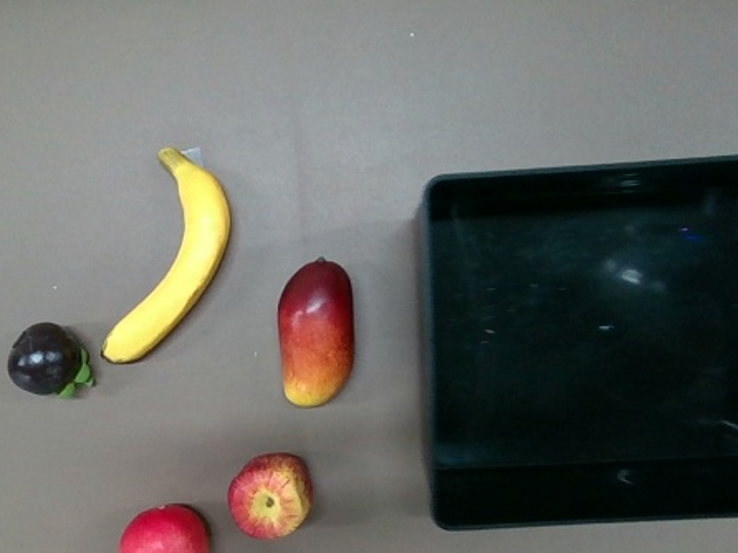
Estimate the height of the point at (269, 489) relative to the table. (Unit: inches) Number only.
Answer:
2.4
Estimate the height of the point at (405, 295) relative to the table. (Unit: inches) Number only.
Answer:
0.0
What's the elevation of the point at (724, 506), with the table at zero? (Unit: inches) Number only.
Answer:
4.0
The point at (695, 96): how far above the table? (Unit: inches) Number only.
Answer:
0.0
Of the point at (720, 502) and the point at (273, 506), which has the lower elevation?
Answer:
point at (273, 506)
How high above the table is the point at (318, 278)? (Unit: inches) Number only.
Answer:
1.8
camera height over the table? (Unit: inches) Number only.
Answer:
22.3
